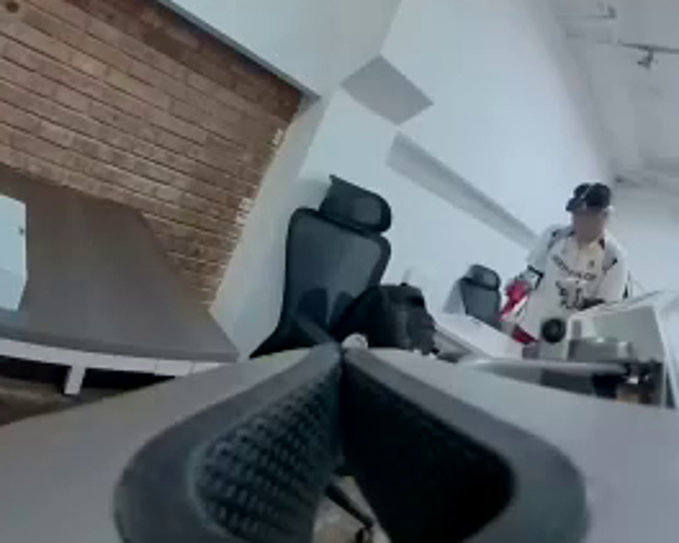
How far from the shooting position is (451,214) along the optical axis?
2606 mm

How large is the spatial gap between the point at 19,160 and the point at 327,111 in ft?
3.529

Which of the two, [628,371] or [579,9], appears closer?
[628,371]

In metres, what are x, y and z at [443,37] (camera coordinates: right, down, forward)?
(0.447, -0.955, 1.383)

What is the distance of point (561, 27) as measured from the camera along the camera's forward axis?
2385mm

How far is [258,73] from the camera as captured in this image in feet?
4.346

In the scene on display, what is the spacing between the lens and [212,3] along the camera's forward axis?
980 mm

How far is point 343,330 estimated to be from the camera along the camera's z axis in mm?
1280

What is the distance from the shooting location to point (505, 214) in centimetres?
284.2

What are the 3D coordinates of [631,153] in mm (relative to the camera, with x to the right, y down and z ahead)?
(3562, -1228, 3913)

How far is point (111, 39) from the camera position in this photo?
3.161ft

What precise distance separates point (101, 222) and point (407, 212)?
1.698 m

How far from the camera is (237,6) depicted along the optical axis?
1.032 meters

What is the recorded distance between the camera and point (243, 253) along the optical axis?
155.9 cm

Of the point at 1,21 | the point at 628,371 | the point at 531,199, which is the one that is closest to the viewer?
the point at 628,371

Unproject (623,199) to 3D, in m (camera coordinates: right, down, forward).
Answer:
(3.872, -0.772, 4.574)

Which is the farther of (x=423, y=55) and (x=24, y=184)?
(x=423, y=55)

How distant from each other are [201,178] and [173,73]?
1.327ft

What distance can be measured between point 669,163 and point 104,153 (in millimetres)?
5483

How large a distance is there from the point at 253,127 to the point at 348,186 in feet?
1.458

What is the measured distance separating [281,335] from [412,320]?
433 mm

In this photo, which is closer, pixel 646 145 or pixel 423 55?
pixel 423 55

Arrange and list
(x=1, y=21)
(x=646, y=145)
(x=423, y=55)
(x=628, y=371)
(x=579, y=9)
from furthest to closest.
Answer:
(x=646, y=145) → (x=579, y=9) → (x=423, y=55) → (x=1, y=21) → (x=628, y=371)
